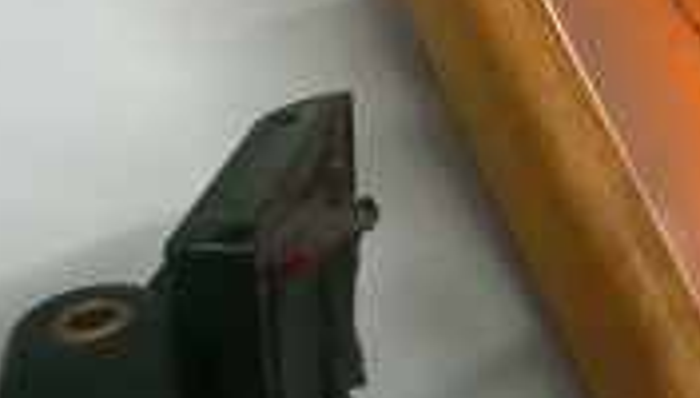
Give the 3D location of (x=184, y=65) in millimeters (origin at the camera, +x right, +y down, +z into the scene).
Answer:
(-32, -26, 176)

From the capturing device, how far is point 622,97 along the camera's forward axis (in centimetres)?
14.0

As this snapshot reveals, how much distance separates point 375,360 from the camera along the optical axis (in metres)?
0.15

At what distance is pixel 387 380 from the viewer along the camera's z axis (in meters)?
0.15

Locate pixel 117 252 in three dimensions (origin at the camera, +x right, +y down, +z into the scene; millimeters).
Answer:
(-38, 9, 155)

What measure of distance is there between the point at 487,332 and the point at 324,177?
0.245 ft

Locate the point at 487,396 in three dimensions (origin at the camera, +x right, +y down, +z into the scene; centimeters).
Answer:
(2.5, 3.4, 15.3)

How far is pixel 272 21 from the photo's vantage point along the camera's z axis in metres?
0.18

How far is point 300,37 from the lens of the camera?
0.606 feet

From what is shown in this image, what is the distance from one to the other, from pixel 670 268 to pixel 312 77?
8.5 cm

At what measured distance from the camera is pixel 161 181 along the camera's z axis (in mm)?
163

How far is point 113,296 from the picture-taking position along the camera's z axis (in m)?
0.08

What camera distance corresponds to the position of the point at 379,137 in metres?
0.18

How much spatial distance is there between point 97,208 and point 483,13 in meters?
0.07

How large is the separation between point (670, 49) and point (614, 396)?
0.06m

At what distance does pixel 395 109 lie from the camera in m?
0.18
